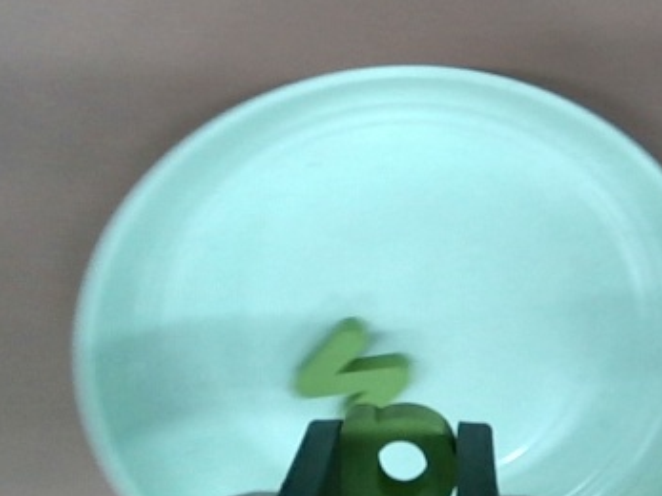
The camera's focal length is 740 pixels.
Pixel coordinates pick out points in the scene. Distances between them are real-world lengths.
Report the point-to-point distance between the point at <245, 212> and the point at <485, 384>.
Best guess: 9.9 centimetres.

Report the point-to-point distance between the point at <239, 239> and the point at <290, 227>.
Best guess: 1.6 centimetres.

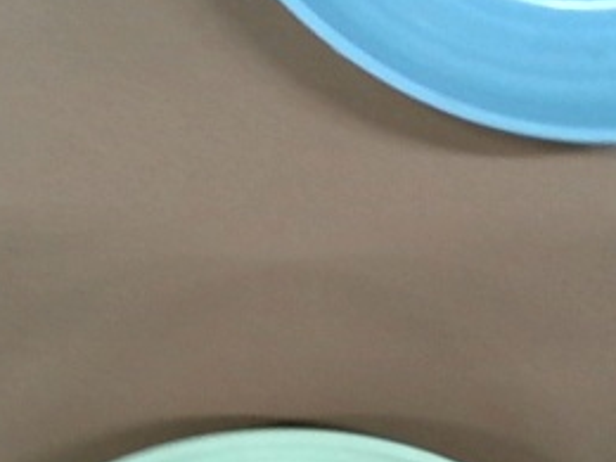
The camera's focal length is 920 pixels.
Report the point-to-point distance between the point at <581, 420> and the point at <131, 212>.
Best guess: 12.6 centimetres.

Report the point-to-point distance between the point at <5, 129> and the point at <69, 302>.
Best guess: 4.3 centimetres.

